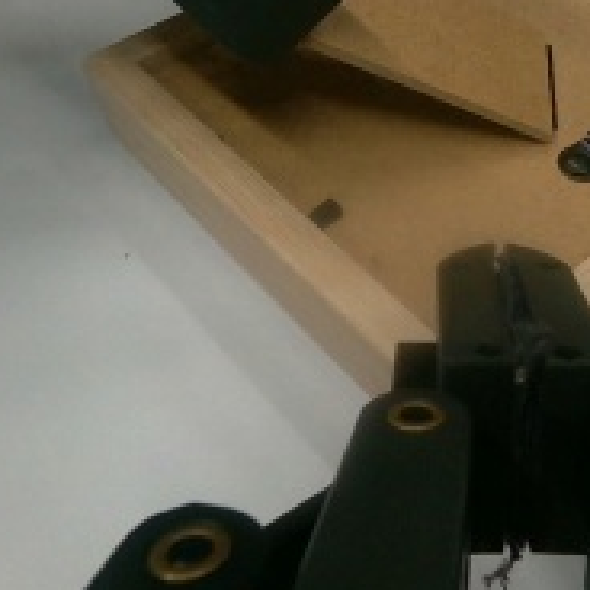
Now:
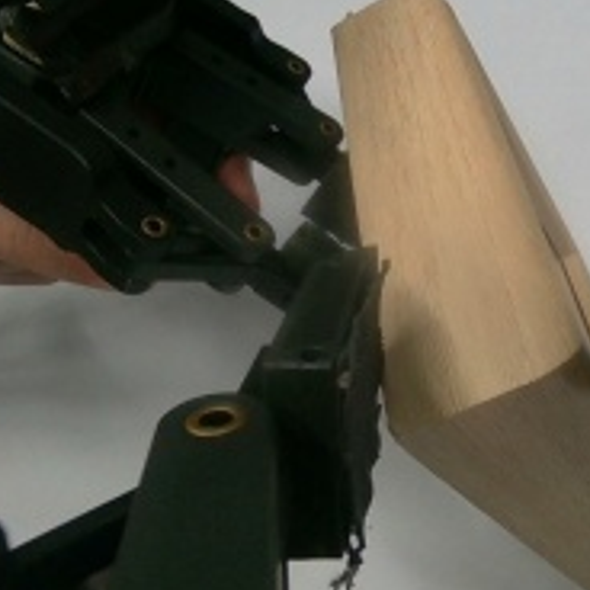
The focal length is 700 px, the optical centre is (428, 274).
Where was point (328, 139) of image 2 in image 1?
moved
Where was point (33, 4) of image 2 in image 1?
moved
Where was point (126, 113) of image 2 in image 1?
moved
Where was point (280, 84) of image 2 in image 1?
moved
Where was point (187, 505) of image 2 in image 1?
on the gripper
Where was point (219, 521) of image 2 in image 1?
on the gripper
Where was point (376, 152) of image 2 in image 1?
moved
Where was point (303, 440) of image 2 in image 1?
on the gripper
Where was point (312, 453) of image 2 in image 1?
on the gripper
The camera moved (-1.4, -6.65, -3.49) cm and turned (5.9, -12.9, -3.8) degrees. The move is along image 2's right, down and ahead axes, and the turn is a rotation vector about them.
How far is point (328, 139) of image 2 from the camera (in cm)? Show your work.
In image 1: it moved, so can't triangulate
Depth by eye ≈ 18.9 cm
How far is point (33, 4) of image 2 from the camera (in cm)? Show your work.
In image 1: it moved, so can't triangulate
Depth by eye ≈ 14.3 cm
